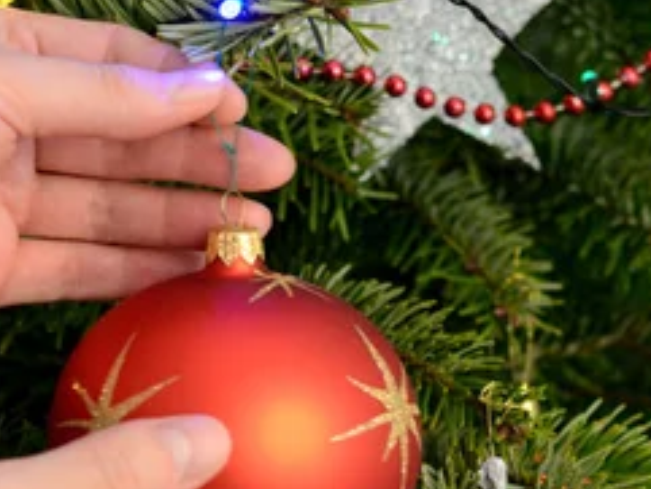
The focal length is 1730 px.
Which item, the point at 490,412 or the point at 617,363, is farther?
the point at 617,363

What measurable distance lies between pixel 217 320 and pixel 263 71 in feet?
0.44

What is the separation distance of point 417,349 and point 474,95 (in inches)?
4.9

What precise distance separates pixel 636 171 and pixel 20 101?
0.32 meters

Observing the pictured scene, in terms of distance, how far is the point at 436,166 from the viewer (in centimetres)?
73

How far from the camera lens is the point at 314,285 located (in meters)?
0.57

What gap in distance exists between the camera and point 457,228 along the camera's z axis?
690mm

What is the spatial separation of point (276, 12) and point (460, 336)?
147 mm

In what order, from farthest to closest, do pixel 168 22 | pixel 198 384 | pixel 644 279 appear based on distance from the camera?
pixel 644 279, pixel 168 22, pixel 198 384

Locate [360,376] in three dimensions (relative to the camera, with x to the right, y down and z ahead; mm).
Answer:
(10, 38, 491)

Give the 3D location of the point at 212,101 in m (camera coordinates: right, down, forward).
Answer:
(-0.03, -0.04, 0.54)

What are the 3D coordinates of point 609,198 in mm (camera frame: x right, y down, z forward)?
(122, -20, 745)

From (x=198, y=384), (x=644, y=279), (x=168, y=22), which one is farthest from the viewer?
(x=644, y=279)

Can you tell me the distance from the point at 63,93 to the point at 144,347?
8 cm

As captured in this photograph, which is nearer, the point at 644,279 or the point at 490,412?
the point at 490,412

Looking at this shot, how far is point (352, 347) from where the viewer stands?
50 cm

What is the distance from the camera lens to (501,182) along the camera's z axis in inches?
31.1

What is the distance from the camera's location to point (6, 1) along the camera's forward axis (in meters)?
0.67

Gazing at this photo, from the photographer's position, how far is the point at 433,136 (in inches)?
29.4

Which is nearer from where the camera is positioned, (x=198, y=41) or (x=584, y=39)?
(x=198, y=41)

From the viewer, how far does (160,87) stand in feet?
1.73

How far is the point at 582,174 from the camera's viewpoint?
753mm

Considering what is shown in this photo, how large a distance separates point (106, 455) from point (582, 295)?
408mm
